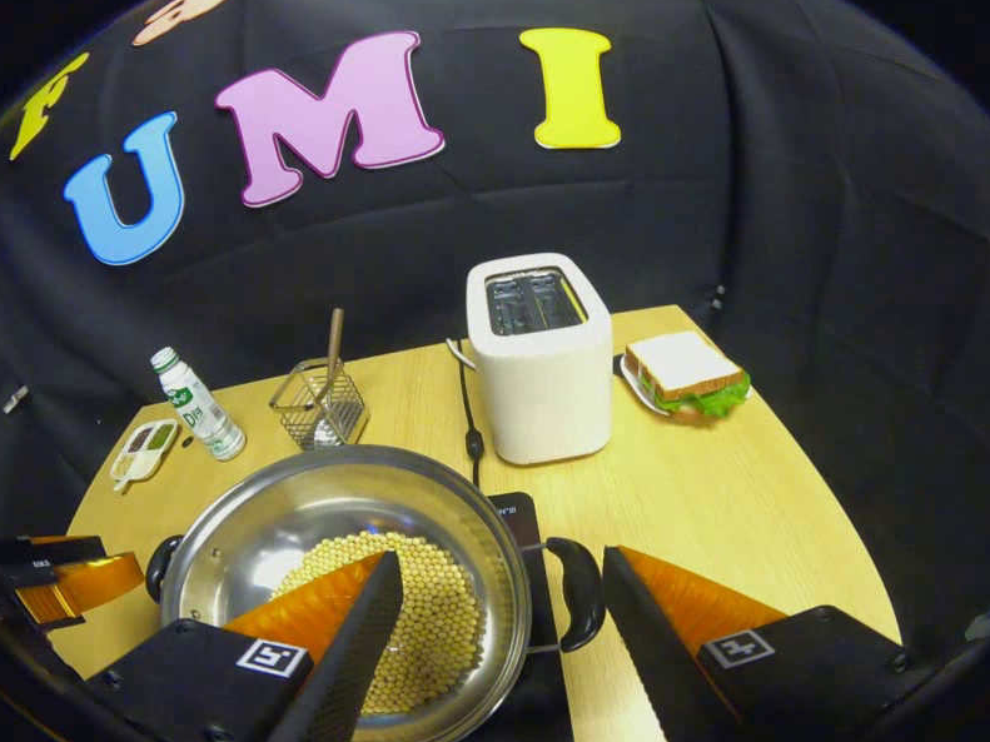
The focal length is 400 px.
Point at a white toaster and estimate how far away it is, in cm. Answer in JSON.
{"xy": [536, 309], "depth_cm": 37.9}
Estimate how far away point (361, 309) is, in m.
0.734
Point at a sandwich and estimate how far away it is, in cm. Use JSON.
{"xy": [697, 384], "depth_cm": 38.7}
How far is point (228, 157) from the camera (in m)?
0.478
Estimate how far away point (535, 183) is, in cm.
62.4
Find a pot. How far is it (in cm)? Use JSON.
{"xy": [341, 491], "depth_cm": 30.5}
